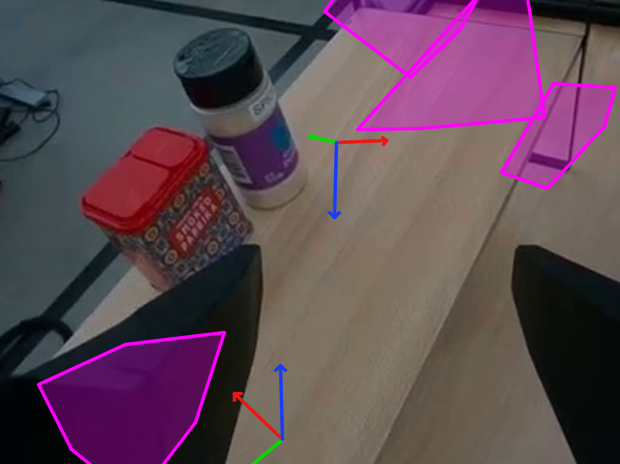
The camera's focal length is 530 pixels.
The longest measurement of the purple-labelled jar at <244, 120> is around 11.6 centimetres.
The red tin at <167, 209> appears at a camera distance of 27.4 centimetres.
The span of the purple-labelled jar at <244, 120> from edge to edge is 4.6 centimetres.
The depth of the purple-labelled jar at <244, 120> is 29.5 centimetres.
